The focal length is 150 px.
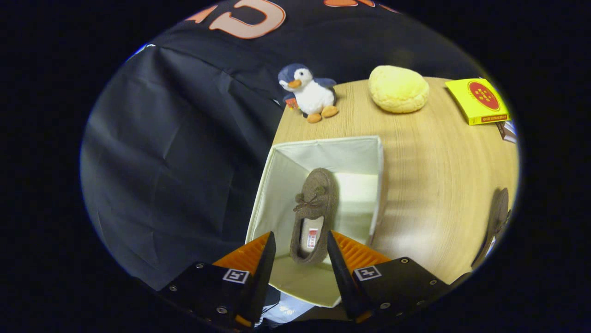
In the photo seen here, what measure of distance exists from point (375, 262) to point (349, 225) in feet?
0.756

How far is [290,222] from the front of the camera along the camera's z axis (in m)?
0.308

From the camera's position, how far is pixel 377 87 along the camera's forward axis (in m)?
0.274

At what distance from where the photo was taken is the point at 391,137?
316 mm

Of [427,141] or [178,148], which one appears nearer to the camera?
[427,141]

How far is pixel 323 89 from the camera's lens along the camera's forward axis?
0.372 metres

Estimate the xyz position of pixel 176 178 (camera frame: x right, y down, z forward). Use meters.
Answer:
(-0.575, 0.030, 0.531)

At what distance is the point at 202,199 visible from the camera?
63.1 centimetres

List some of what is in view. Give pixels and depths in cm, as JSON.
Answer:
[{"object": "storage box", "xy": [286, 185], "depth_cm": 29.9}]

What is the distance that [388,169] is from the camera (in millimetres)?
302

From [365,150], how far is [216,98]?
2.740ft

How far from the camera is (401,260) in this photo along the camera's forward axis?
0.220ft

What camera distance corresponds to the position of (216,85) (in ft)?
1.959

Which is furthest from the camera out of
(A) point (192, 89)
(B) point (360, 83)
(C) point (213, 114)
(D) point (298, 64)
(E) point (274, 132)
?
(E) point (274, 132)

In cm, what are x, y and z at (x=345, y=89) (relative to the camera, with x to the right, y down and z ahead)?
(16.2, -34.7, 45.4)

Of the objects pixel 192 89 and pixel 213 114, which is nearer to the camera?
pixel 192 89

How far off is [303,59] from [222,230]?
104.8 centimetres

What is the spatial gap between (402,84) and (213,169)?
0.859 m
